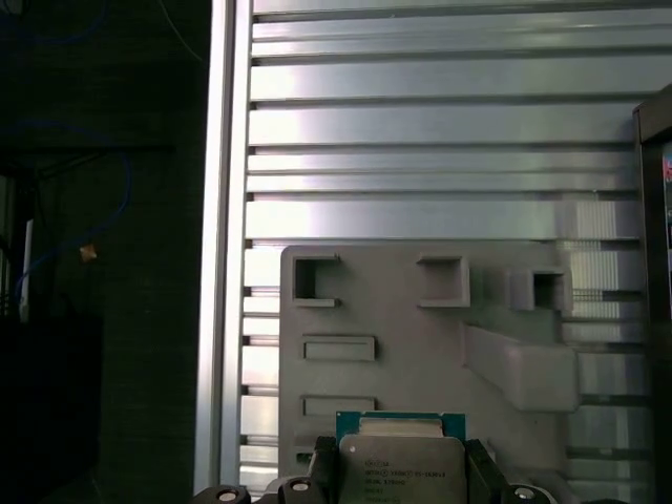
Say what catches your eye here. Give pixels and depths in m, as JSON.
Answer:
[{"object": "cpu", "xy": [401, 463], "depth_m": 0.119}, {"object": "grey tray", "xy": [419, 347], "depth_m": 0.320}]

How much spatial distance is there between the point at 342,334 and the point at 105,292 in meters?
1.05

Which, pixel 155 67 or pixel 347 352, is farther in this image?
pixel 155 67

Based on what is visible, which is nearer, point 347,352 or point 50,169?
point 347,352

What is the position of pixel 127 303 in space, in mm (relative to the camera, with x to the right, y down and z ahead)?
(-579, 131, 1149)

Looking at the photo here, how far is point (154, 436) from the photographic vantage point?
111.8cm

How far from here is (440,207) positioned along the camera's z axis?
333mm

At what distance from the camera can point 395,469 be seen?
119 millimetres

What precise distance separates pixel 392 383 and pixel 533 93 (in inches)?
10.17

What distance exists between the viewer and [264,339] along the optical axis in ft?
1.11

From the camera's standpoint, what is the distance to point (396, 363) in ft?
1.05

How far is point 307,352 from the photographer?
31.8 centimetres

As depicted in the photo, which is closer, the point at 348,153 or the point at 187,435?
the point at 348,153

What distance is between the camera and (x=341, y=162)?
0.34m

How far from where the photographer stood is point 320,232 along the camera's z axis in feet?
1.11

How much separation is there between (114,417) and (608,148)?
4.130 ft

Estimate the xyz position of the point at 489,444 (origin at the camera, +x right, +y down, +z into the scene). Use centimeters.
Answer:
(11.6, 14.2, 31.1)

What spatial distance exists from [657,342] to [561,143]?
16.5cm
